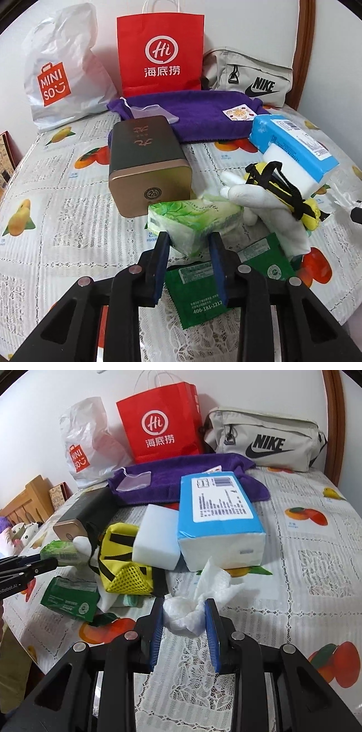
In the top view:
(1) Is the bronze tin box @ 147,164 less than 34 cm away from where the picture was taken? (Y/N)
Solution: Y.
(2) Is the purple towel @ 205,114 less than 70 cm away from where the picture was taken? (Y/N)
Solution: Y.
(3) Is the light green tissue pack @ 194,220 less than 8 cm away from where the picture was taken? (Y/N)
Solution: N.
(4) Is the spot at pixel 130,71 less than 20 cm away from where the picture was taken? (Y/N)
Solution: N.
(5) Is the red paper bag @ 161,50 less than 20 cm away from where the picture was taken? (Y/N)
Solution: N.
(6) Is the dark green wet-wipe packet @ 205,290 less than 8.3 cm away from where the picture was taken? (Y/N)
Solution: N.
